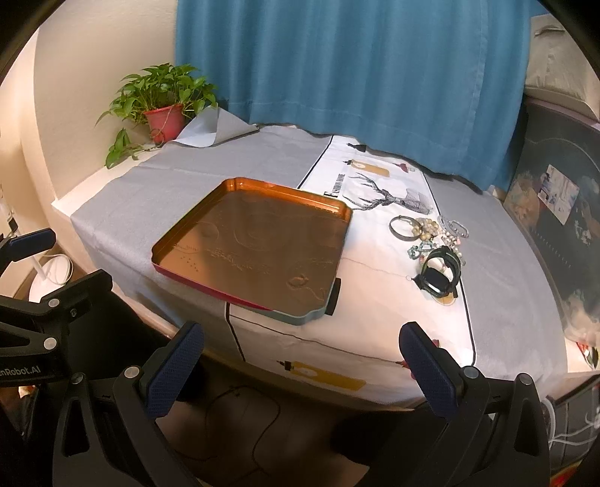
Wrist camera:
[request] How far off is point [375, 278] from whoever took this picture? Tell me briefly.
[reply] The distance between the lens and point [375, 278] is 30.1 cm.
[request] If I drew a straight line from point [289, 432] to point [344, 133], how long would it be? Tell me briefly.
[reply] Straight-line distance, point [289, 432] to point [344, 133]: 98.1 cm.
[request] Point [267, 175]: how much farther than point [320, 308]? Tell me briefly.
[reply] Taking point [320, 308] as the reference, point [267, 175] is farther away by 24.9 cm.
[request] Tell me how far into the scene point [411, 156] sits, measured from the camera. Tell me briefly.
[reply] Point [411, 156] has a depth from the camera of 62.8 cm.
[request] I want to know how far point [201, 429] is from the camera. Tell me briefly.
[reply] The camera sees point [201, 429] at a depth of 50.1 cm.
